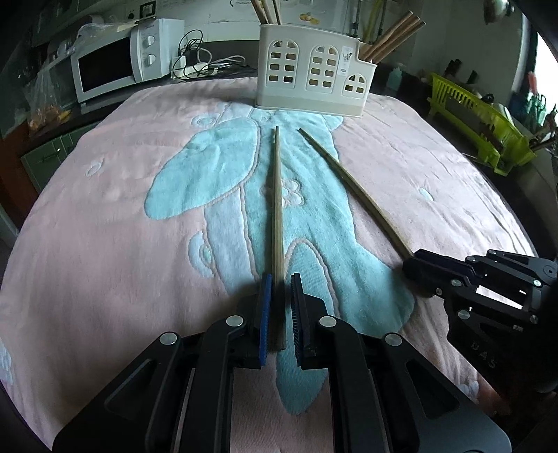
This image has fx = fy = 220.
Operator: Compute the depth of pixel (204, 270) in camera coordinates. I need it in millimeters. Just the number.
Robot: 128
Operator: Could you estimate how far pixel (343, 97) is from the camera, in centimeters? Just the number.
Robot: 30.0
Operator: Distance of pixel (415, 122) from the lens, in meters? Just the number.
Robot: 0.400
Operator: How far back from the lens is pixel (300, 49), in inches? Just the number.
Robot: 9.2
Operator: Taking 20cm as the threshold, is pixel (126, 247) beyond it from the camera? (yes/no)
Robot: no
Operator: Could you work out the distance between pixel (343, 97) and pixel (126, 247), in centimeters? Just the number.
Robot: 35.9
